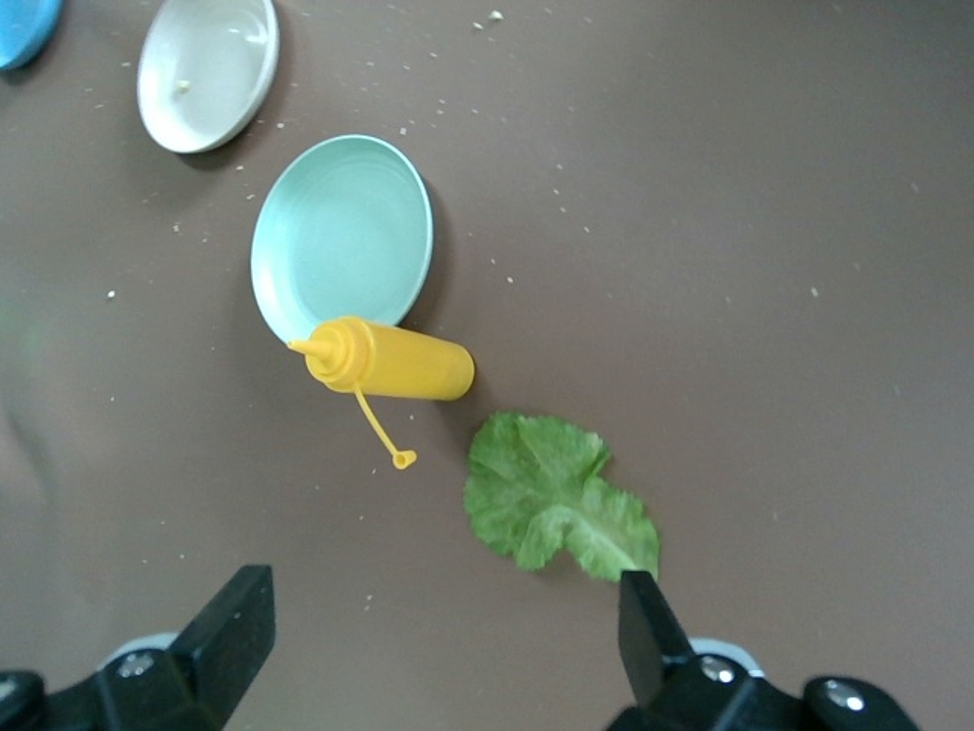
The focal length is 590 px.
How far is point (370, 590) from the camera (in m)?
0.505
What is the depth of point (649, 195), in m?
0.427
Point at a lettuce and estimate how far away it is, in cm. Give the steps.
Position in the image: (539, 501)
Edges: (466, 484), (643, 506)
Size in pixels = √((643 − 466)² + (506 − 484)²) = 178 px
Actual size ≈ 13.6 cm
Depth = focal length × actual size / size in pixels = 590 × 13.6 / 178 = 45.1 cm
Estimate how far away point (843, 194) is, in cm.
37.4
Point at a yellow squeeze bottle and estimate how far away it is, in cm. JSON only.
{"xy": [356, 357], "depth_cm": 34.8}
